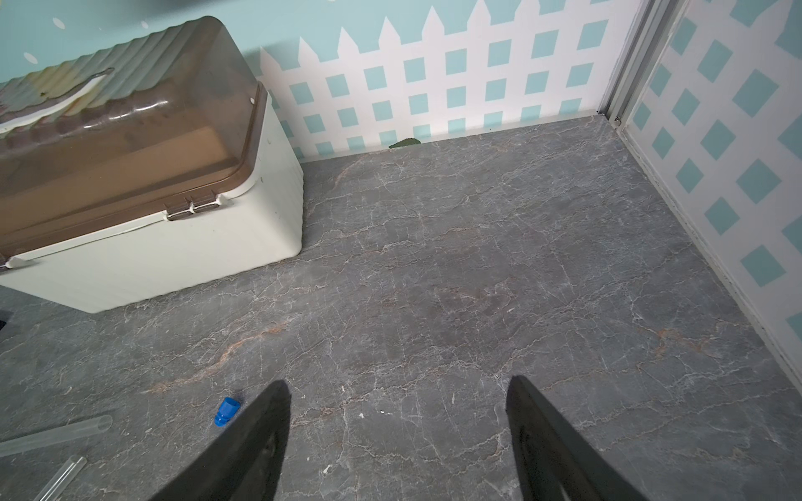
- Check whether the blue stopper sits less than 44 cm away from the jaw tips.
1) No
2) Yes
- 2)
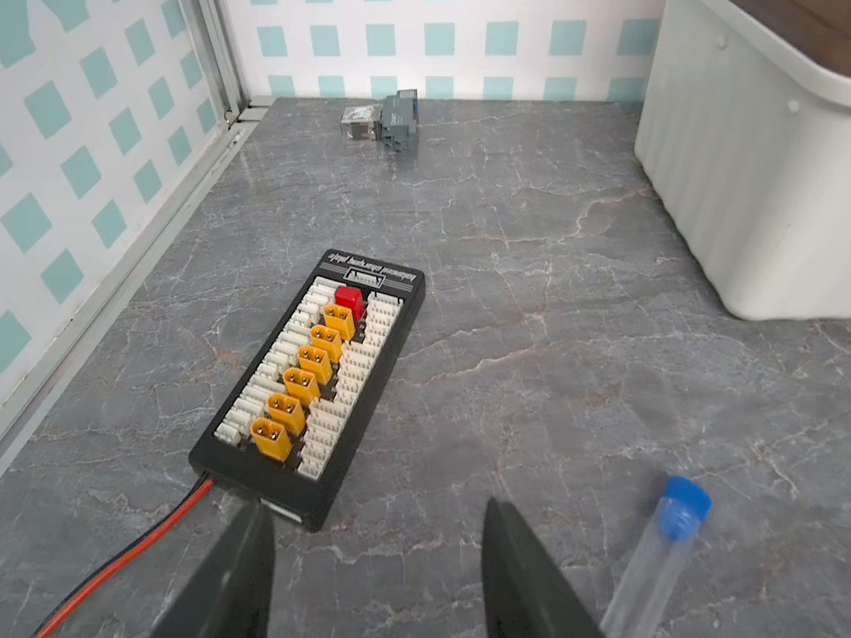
- Check whether the blue stopper sits less than 8 cm away from the jaw tips.
1) Yes
2) No
- 2)
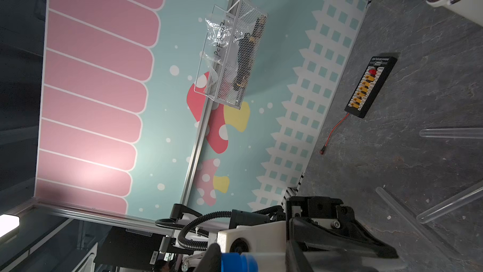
- Check whether the test tube at pixel (x=462, y=197) sits less than 10 cm away from the jaw tips.
1) Yes
2) No
- 2)
